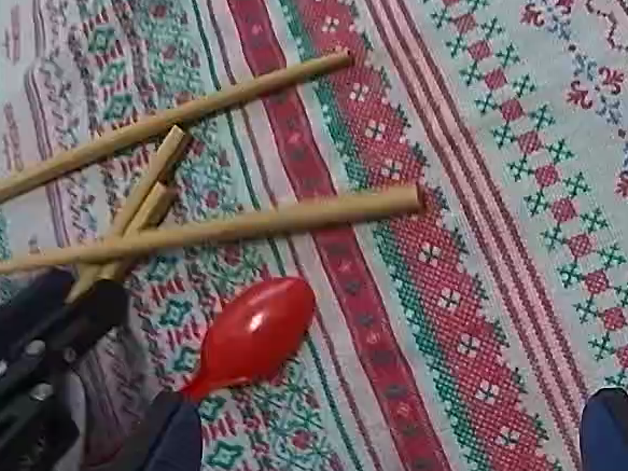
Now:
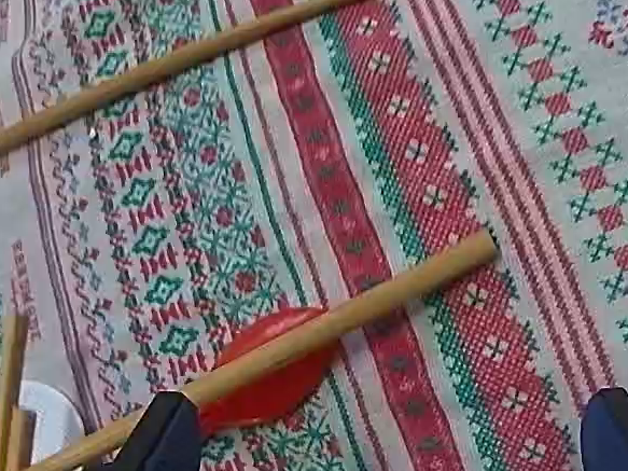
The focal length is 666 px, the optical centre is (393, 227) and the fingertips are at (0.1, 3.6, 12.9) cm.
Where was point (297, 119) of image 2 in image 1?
[273, 110]
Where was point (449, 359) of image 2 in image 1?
[409, 311]
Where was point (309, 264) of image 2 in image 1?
[286, 236]
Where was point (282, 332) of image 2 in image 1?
[263, 296]
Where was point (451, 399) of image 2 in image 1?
[411, 348]
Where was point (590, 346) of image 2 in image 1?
[534, 293]
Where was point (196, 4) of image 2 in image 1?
[184, 17]
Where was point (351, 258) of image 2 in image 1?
[321, 227]
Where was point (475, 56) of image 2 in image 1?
[423, 43]
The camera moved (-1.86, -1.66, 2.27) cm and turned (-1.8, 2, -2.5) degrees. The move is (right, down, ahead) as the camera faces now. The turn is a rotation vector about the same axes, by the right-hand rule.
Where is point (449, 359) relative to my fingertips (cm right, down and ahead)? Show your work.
In image 1: (409, 311)
Lens distortion: small
With the camera's turn undone = (409, 311) rotated by (1.8, -2, 2.5) degrees = (383, 290)
Parallax in y = 290 - 359 = -69 px
Pixels from centre = 290 - 227 = 63 px
Depth = (focal length * move down - pixels from centre * move ahead) / parallax = (666 * (-1.66) - 63 * 2.27) / (-69) = (-1105.56 - 143.01) / (-69) = -1248.57 / (-69) = 18.1 cm
Right of the camera = (x - centre x) * depth / focal length = (449 - 393) * 18.1 / 666 = 1.5 cm
Down from the camera = (y - centre y) * depth / focal length = (359 - 227) * 18.1 / 666 = 3.6 cm
From the fingertips = (right, down, depth) - fingertips = (1.5, 3.6, 18.1) - (0.1, 3.6, 12.9) = (1.4, 0.0, 5.2) cm
Between the fingers? no
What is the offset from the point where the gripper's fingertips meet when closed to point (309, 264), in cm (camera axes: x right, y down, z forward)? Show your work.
In image 1: (286, 236)
Lens distortion: small
With the camera's turn undone = (286, 236) rotated by (1.8, -2, 2.5) degrees = (262, 210)
Parallax in y = 210 - 264 = -54 px
Pixels from centre = 210 - 227 = -17 px
Depth = (focal length * move down - pixels from centre * move ahead) / parallax = (666 * (-1.66) - (-17) * 2.27) / (-54) = (-1105.56 - (-38.59)) / (-54) = -1066.97 / (-54) = 19.8 cm
Right of the camera = (x - centre x) * depth / focal length = (309 - 393) * 19.8 / 666 = -2.5 cm
Down from the camera = (y - centre y) * depth / focal length = (264 - 227) * 19.8 / 666 = 1.1 cm
From the fingertips = (right, down, depth) - fingertips = (-2.5, 1.1, 19.8) - (0.1, 3.6, 12.9) = (-2.6, -2.5, 6.9) cm
Between the fingers? no
